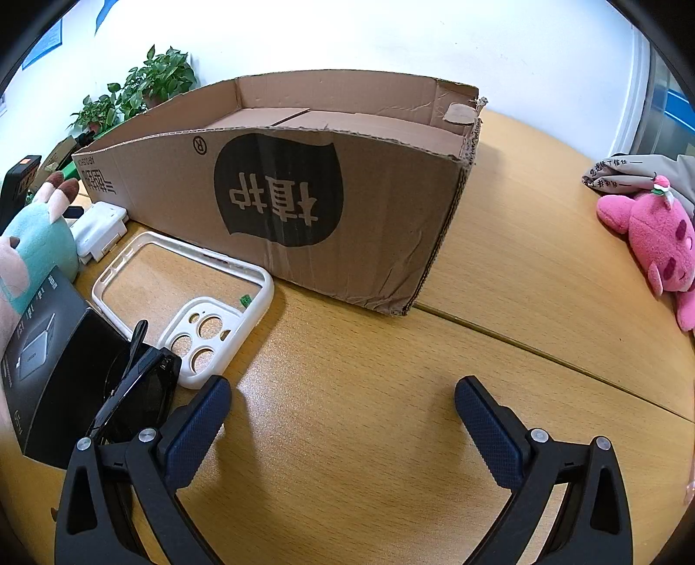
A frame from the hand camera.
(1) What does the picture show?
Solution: A gripper's two dark fingers over a wooden table with an open cardboard box, a white phone case, sunglasses, a black box and plush toys, with green plants behind.
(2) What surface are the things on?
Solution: A light wooden table.
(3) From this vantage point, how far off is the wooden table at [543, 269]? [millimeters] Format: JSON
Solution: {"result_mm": 151}
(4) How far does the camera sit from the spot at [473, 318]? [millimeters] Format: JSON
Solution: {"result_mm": 127}
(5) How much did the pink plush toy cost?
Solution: Can't tell from the photo.
